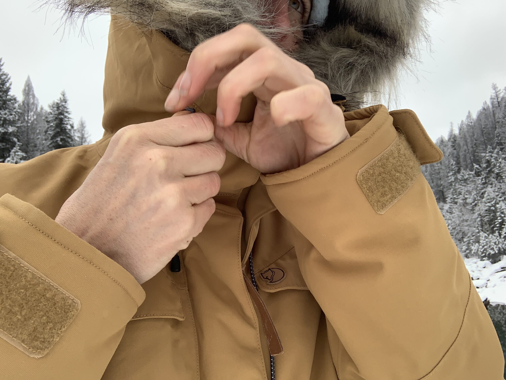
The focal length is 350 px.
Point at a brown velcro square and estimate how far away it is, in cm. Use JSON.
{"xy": [389, 175], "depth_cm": 23.6}
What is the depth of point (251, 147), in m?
0.24
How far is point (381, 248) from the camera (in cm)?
22.9
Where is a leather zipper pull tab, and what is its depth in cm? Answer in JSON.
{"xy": [264, 319], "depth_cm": 26.8}
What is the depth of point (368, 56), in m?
0.36
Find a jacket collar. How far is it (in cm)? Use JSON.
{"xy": [151, 89], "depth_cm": 26.6}
